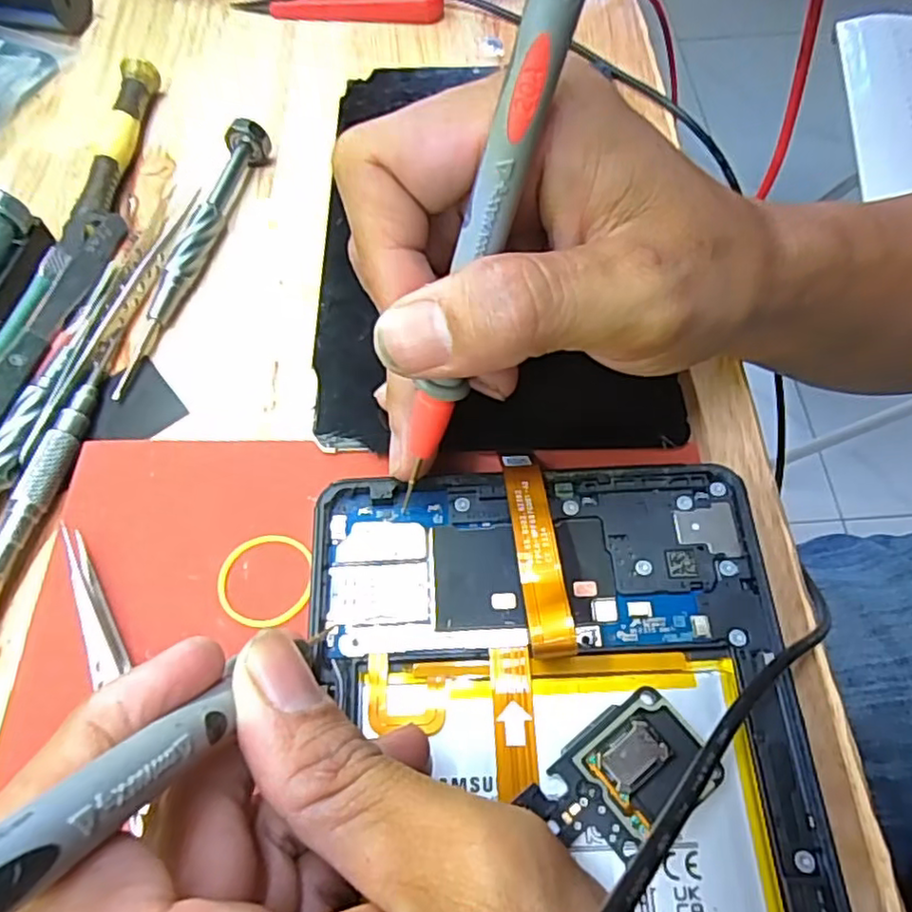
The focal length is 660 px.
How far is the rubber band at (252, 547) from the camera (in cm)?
18.6
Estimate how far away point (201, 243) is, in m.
0.23
